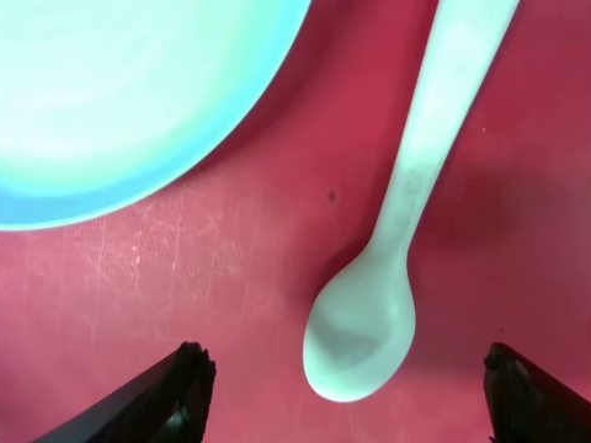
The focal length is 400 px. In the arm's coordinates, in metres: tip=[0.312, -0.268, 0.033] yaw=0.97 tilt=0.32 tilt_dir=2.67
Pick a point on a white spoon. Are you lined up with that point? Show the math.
White spoon: at (361, 321)
Spot straight below the gripper: (349, 317)
Offset right in the picture ≈ 0.004 m
Offset up in the picture ≈ -0.002 m
Picture right, in the arm's axes = (cos(yaw), sin(yaw)) = (cos(0.97), sin(0.97)) = (0.565, 0.825)
Picture up, in the arm's axes = (-sin(yaw), cos(yaw)) = (-0.825, 0.565)
Move = offset right * picture right + offset up * picture up = 0.004 * (0.565, 0.825) + (-0.002) * (-0.825, 0.565) = (0.004, 0.002) m
New position = tip + move = (0.312, -0.268) + (0.004, 0.002) = (0.316, -0.266) m
Length of the move = sqrt(0.004^2 + 0.002^2) = 0.004 m
Lined up (within 0.02 m)? 0.004 < 0.02, so yes
